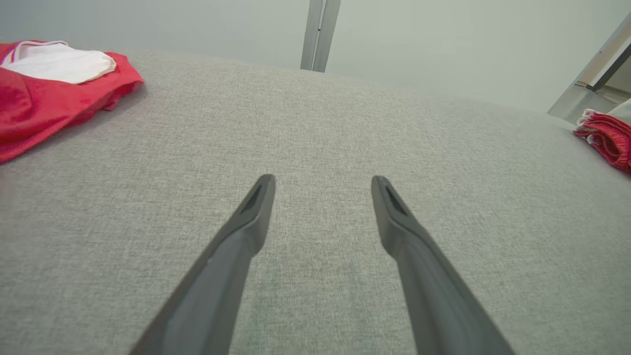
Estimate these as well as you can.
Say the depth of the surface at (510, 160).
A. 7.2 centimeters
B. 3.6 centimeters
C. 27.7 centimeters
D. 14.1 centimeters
C.
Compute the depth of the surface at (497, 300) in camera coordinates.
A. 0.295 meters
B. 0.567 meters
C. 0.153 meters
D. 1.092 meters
C.
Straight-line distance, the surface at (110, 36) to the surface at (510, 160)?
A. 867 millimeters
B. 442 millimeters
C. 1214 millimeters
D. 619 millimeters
A.
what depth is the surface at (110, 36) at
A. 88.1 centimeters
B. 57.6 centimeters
B.
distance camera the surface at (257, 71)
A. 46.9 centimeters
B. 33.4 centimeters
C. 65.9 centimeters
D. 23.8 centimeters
B.
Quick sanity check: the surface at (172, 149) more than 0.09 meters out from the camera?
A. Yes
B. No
A.
